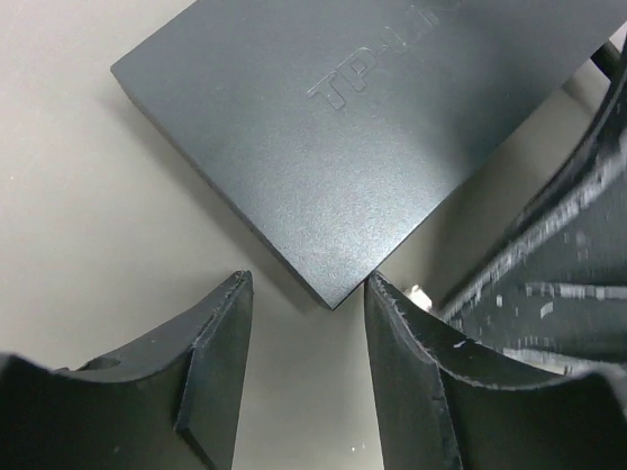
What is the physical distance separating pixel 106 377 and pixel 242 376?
7.3cm

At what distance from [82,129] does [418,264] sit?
12.6 cm

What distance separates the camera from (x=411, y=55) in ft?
0.438

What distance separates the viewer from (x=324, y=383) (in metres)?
0.151

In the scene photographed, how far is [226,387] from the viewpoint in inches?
4.27

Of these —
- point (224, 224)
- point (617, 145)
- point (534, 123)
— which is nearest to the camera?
point (617, 145)

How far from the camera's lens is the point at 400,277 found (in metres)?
0.158

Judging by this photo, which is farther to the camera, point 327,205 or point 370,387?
point 370,387

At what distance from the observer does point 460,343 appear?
88mm

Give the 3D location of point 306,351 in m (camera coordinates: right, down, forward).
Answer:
(-0.003, 0.040, 0.151)

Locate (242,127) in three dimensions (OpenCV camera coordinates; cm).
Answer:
(-2.1, -3.1, 12.6)

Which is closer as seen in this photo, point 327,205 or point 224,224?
point 327,205

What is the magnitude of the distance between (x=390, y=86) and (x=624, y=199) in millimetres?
68

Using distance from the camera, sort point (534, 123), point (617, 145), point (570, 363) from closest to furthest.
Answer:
point (617, 145), point (570, 363), point (534, 123)

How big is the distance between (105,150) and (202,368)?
0.095 m

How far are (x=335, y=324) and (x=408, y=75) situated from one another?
0.278 feet

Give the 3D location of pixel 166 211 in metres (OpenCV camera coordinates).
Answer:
(-0.050, -0.008, 0.147)

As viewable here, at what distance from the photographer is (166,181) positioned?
0.486 feet

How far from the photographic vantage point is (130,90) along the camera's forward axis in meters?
0.126

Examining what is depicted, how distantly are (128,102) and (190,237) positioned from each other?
0.051 meters

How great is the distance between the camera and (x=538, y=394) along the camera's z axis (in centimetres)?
4.2

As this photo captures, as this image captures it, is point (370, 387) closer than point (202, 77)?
No

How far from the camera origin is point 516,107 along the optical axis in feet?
0.453
